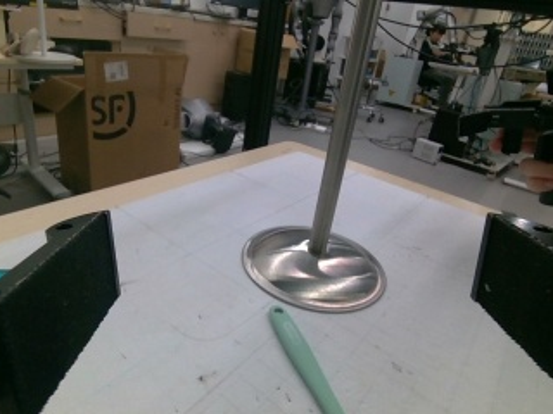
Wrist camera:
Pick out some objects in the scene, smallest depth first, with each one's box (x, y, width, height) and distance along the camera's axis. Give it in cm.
- green plastic utensil: [270, 305, 74, 109]; 28.6 cm
- metal stand: [242, 2, 143, 310]; 37.5 cm
- brown cardboard box: [33, 52, 154, 141]; 165.7 cm
- metal stand: [17, 69, 56, 131]; 179.0 cm
- brown cardboard box: [235, 28, 62, 51]; 325.7 cm
- brown cardboard box: [501, 67, 45, 18]; 327.4 cm
- metal stand: [292, 17, 29, 107]; 371.0 cm

